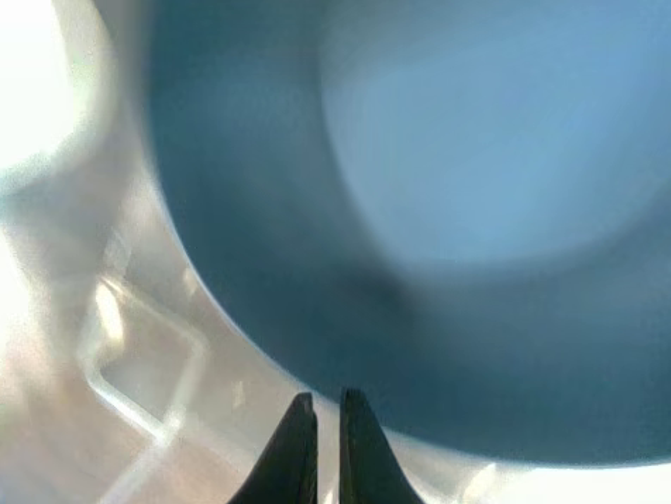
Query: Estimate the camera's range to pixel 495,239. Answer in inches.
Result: Pixel 495,239 is at a depth of 6.5 in.
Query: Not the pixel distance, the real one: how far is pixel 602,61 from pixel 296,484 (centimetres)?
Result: The real-world distance between pixel 602,61 and pixel 296,484 is approximately 14.9 cm.
